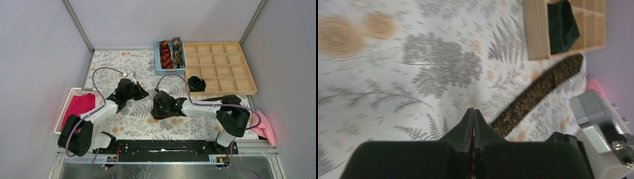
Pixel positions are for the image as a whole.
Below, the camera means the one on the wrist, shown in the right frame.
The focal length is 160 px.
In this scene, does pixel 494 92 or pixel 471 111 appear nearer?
pixel 471 111

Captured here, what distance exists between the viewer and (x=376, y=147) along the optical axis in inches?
1.28

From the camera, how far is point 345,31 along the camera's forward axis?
0.161 metres

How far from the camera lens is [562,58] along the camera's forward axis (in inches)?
18.96

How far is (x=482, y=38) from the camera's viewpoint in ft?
0.910

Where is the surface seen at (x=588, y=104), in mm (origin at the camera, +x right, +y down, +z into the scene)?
(93, 11, 133)

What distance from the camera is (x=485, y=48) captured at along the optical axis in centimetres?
28.4

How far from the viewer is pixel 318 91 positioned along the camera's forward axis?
0.151 m

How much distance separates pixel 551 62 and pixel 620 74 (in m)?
0.377

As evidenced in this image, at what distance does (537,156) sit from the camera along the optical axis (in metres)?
0.032

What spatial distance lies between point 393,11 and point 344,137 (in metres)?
0.149

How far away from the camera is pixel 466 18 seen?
25.4 cm

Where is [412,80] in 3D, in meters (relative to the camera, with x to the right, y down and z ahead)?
(-0.082, -0.013, 0.206)

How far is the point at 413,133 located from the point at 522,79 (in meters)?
0.253

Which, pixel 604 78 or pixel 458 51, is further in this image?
pixel 604 78

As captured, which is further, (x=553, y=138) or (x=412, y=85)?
(x=412, y=85)

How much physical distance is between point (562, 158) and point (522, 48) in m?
0.351
